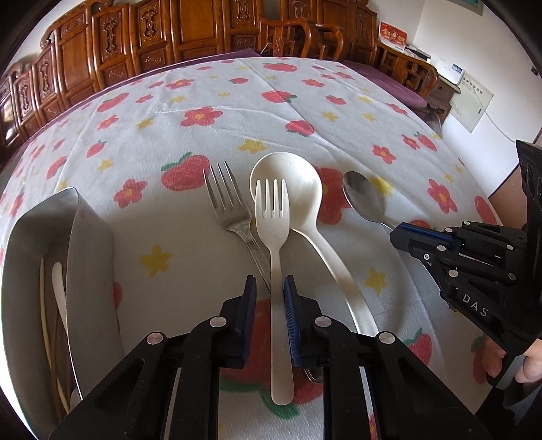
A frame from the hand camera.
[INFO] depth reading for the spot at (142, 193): 16.6 cm
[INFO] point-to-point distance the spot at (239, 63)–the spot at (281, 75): 13.2 cm
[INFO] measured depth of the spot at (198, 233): 15.1 cm
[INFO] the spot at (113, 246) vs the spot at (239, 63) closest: The spot at (113, 246)
